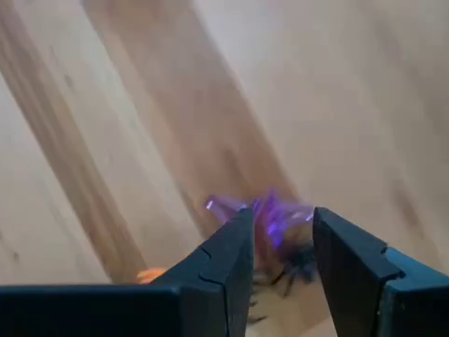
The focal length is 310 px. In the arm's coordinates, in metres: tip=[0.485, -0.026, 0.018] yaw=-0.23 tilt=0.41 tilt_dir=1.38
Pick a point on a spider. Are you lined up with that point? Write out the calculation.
Spider: at (293, 267)
Going straight down, the gripper lands at: (284, 215)
Error right in the picture ≈ 0.004 m
Error up in the picture ≈ -0.023 m
Picture right, in the arm's axes = (cos(yaw), sin(yaw)) = (cos(-0.23), sin(-0.23)) = (0.974, -0.228)
Picture up, in the arm's axes = (-sin(yaw), cos(yaw)) = (0.228, 0.974)
Move = error right · picture right + error up · picture up = 0.004 · (0.974, -0.228) + (-0.023) · (0.228, 0.974) = (-0.001, -0.023) m
Goal = tip + move = (0.485, -0.026) + (-0.001, -0.023) = (0.484, -0.049) m
Length of the move = √((-0.001)² + (-0.023)²) = 0.023 m
Lined up (within 0.02 m)? 0.023 ≥ 0.02, so no
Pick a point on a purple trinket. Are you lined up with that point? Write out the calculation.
Purple trinket: at (267, 214)
Going straight down, the gripper lands at: (284, 215)
Error right in the picture ≈ -0.007 m
Error up in the picture ≈ 0.000 m
Picture right, in the arm's axes = (cos(yaw), sin(yaw)) = (cos(-0.23), sin(-0.23)) = (0.974, -0.228)
Picture up, in the arm's axes = (-sin(yaw), cos(yaw)) = (0.228, 0.974)
Move = error right · picture right + error up · picture up = -0.007 · (0.974, -0.228) + 0.000 · (0.228, 0.974) = (-0.007, 0.002) m
Goal = tip + move = (0.485, -0.026) + (-0.007, 0.002) = (0.478, -0.024) m
Length of the move = √((-0.007)² + 0.002²) = 0.007 m
Lined up (within 0.02 m)? 0.007 < 0.02, so yes
